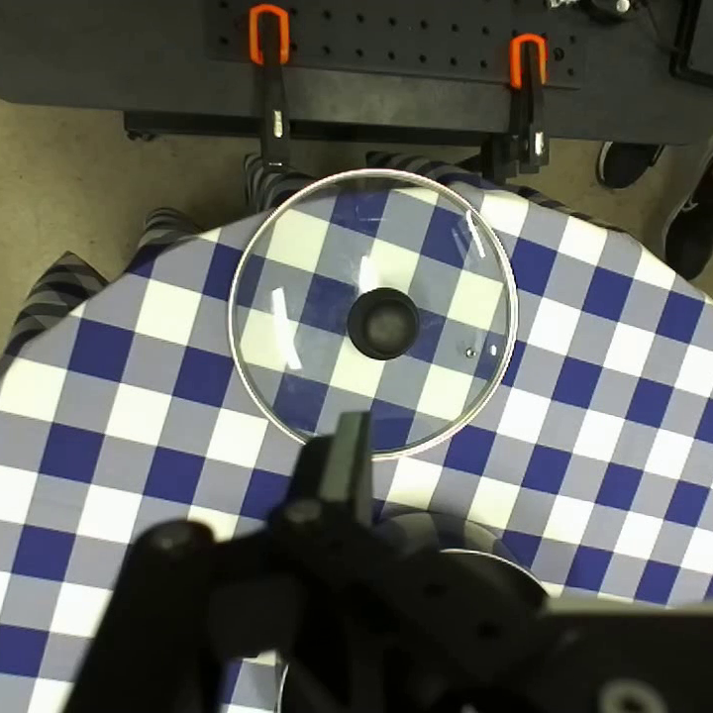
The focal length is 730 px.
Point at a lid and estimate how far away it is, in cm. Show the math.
Position in the image: (371, 300)
Edges: (235, 278), (513, 344)
Span in the image = √((513 − 235)² + (344 − 278)²) = 286 px
Real span ≈ 24.4 cm
Depth = focal length × real span / span in the image = 730 × 24.4 / 286 = 62.3 cm
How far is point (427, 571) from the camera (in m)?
0.095
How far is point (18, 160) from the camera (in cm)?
123.2
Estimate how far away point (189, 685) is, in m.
0.082
